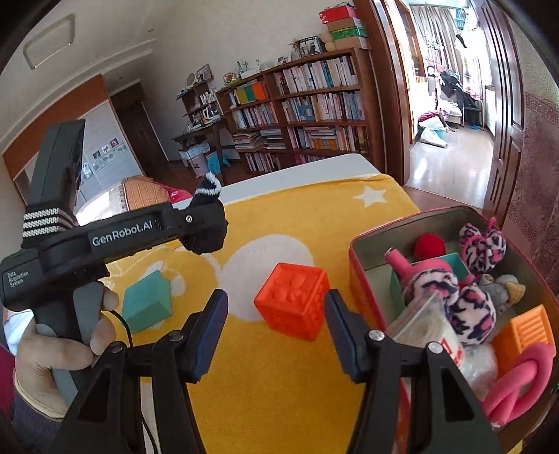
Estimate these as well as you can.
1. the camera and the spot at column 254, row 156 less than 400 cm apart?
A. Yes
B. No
A.
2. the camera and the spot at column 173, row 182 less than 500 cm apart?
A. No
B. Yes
B.
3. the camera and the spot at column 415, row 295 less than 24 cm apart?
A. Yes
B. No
A.
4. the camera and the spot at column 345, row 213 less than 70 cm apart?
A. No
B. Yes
B.
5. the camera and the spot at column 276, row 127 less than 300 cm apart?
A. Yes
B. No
A.
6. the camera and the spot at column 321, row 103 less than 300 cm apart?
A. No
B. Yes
B.
